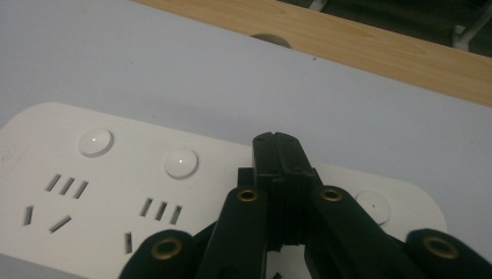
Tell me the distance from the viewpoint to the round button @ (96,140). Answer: About 11 cm.
